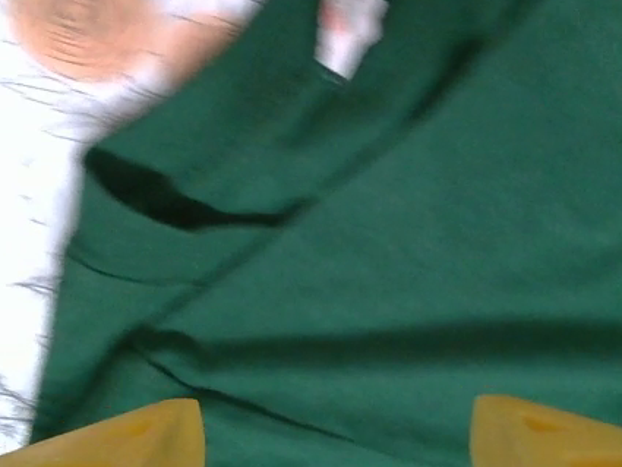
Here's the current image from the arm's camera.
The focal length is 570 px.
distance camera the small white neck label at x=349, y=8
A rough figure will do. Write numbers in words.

Seven inches

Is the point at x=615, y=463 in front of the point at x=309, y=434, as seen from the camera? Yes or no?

Yes

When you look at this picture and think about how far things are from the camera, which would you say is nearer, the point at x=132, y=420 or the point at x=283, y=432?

The point at x=132, y=420

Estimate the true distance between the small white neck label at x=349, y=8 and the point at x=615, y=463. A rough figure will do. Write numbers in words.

Five inches

